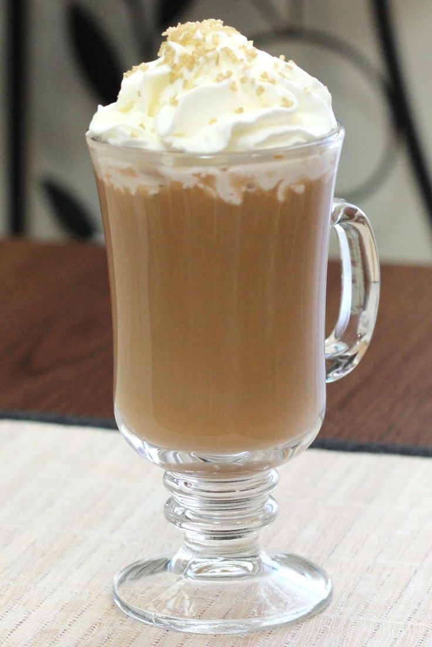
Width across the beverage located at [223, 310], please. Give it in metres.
0.077 metres
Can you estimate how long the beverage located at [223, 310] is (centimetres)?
18.3 centimetres
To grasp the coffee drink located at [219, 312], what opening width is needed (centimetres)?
6.2 centimetres
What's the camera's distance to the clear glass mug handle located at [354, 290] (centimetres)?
50.5 centimetres
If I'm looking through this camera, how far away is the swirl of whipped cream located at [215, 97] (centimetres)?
45.0 centimetres
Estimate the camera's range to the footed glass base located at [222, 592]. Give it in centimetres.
48.8 centimetres
